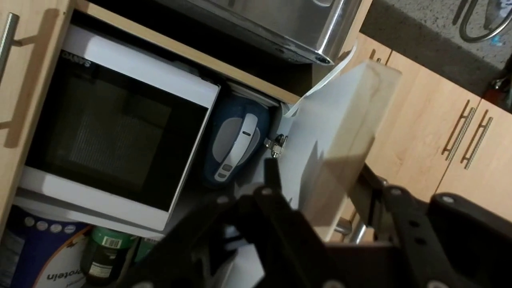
Camera distance of the white microwave seen at column 120, row 120?
A) 0.490 m B) 0.750 m
Answer: A) 0.490 m
Compute the depth of the blue appliance seen at column 238, row 144 in camera coordinates.
A) 0.612 m B) 1.243 m
Answer: A) 0.612 m
What width must the gripper clear to close on the blue appliance seen at column 238, row 144?
A) 0.097 m B) 0.179 m
Answer: A) 0.097 m
real length of the blue appliance seen at column 238, row 144?
A) 0.071 m B) 0.209 m C) 0.360 m D) 0.122 m
Answer: B) 0.209 m
